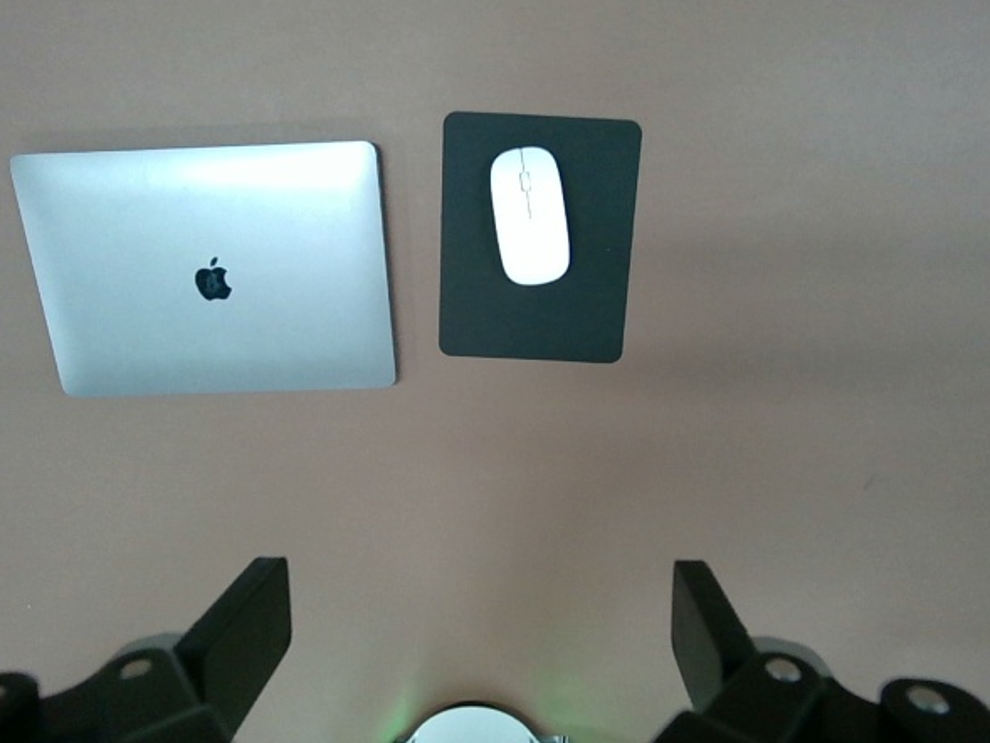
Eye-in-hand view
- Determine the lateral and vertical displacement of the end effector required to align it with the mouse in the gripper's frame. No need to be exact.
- Right by 1 centimetre and up by 17 centimetres.
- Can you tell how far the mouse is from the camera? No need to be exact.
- ~52 centimetres.
